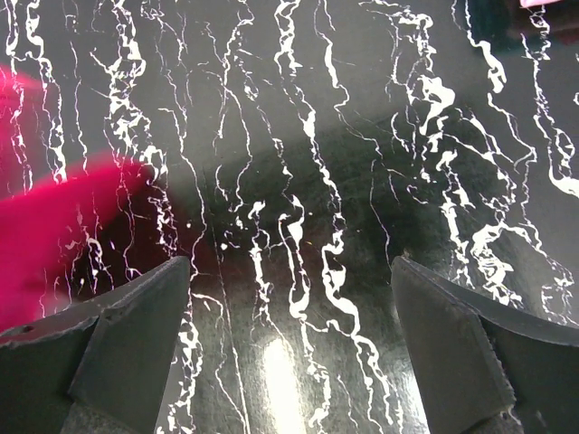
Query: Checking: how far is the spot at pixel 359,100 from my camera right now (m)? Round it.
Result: The depth is 0.35 meters.
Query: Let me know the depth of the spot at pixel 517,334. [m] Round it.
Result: I'd say 0.07 meters.
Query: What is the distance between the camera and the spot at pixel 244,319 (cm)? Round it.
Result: Looks like 36 centimeters.
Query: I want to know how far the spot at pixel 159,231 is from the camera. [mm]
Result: Its depth is about 397 millimeters.
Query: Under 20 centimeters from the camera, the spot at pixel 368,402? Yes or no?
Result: no
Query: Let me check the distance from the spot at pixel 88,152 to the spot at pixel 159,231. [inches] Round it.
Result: approx 6 inches
